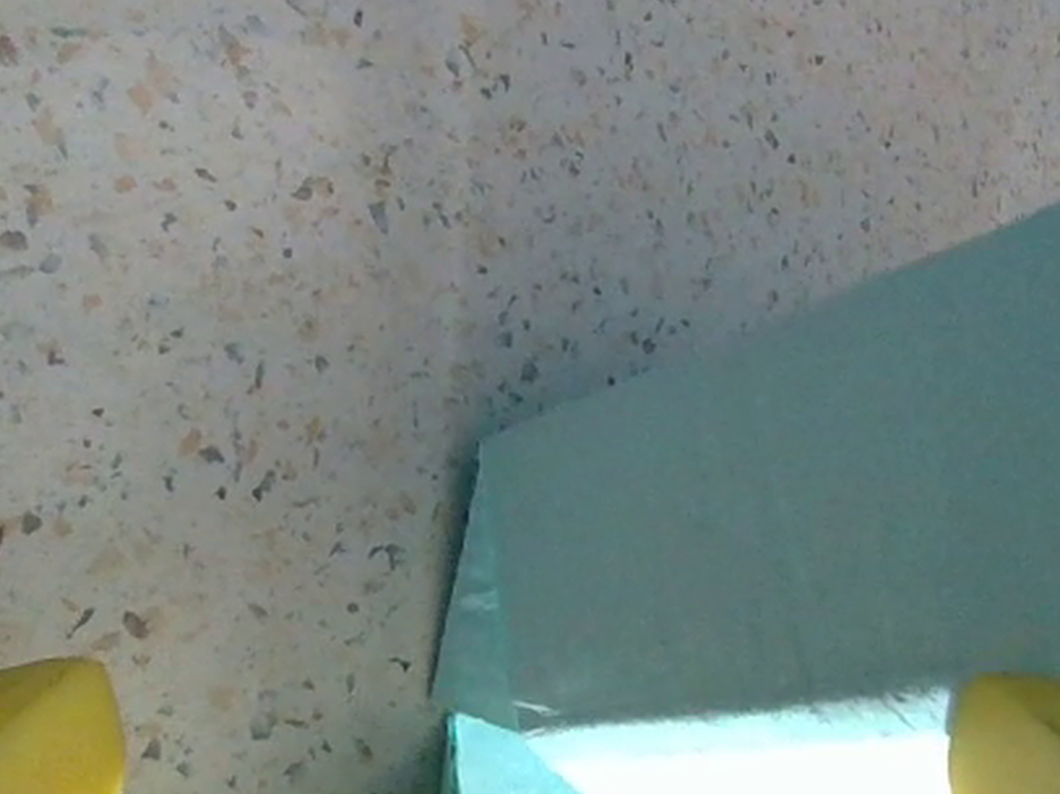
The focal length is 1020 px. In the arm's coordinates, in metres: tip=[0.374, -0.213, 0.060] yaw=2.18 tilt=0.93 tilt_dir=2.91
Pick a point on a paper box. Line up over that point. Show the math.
Paper box: at (938, 485)
Where the gripper would land: (269, 648)
Error right in the picture ≈ 0.031 m
Error up in the picture ≈ 0.022 m
Picture right, in the arm's axes = (cos(yaw), sin(yaw)) = (cos(2.18), sin(2.18)) = (-0.572, 0.820)
Picture up, in the arm's axes = (-sin(yaw), cos(yaw)) = (-0.820, -0.572)
Move = error right × picture right + error up × picture up = 0.031 × (-0.572, 0.820) + 0.022 × (-0.820, -0.572) = (-0.036, 0.013) m
New position = tip + move = (0.374, -0.213) + (-0.036, 0.013) = (0.338, -0.200) m
Distance to move = √((-0.036)² + 0.013²) = 0.038 m
Lined up already (within 0.02 m)? 0.038 ≥ 0.02, so no
